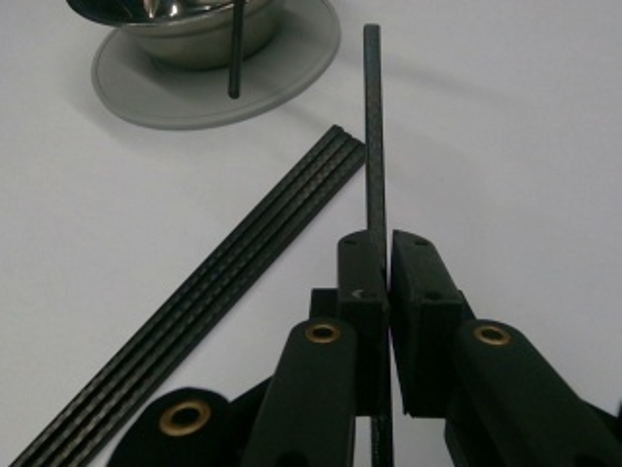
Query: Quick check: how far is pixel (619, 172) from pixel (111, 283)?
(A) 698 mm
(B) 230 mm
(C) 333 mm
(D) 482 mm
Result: (B) 230 mm
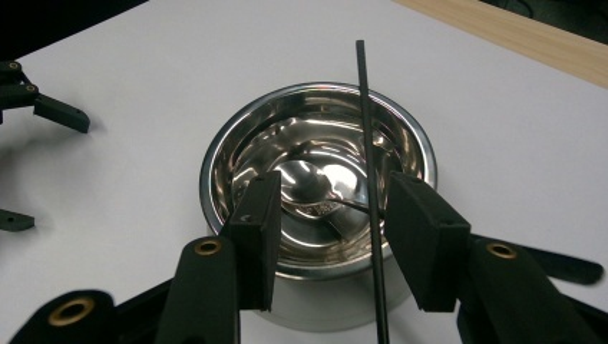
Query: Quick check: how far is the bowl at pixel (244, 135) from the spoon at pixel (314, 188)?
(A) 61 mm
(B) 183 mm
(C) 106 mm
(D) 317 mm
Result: (A) 61 mm
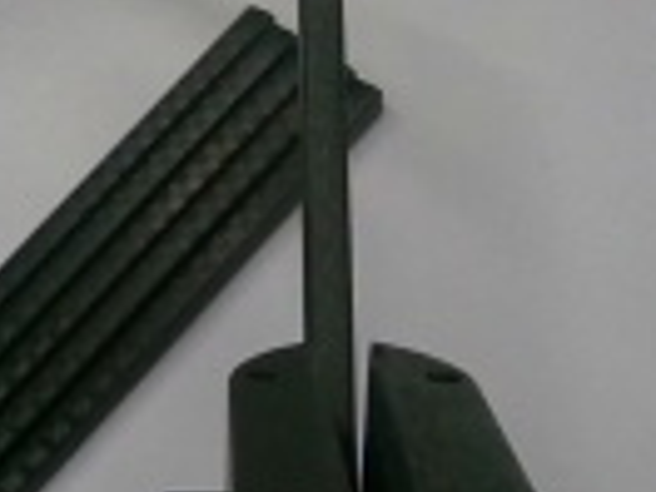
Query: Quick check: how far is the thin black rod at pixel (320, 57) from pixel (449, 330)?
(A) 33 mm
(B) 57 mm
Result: (B) 57 mm
